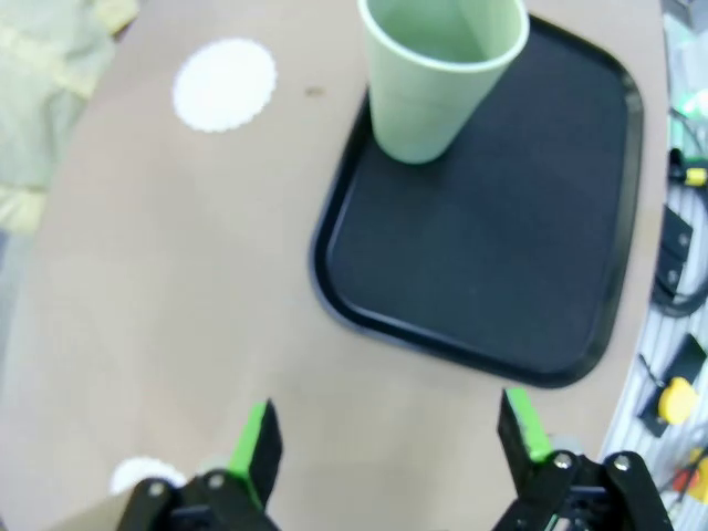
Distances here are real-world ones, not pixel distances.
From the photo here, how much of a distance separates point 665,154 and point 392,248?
0.313 m

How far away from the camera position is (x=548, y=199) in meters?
0.312

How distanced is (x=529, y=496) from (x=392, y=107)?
215mm

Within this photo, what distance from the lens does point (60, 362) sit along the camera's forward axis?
30.8 cm

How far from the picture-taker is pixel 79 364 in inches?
12.10

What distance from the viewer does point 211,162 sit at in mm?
320

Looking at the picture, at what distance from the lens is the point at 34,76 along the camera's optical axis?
363 mm

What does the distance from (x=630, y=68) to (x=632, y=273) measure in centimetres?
23.1

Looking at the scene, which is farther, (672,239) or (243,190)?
(672,239)

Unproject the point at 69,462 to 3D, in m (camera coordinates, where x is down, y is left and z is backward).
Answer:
(0.192, 0.288, -0.299)

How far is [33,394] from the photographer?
1.001 ft

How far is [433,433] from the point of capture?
0.994 feet

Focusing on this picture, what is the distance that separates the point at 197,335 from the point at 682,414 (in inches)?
24.13

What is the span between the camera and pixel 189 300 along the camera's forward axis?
311 millimetres

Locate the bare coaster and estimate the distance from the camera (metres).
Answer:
(224,84), 0.325 metres

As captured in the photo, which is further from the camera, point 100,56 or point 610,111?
point 100,56

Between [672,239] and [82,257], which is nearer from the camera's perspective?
[82,257]

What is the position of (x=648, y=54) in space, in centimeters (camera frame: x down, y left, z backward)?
(-25.4, -34.2, -32.9)
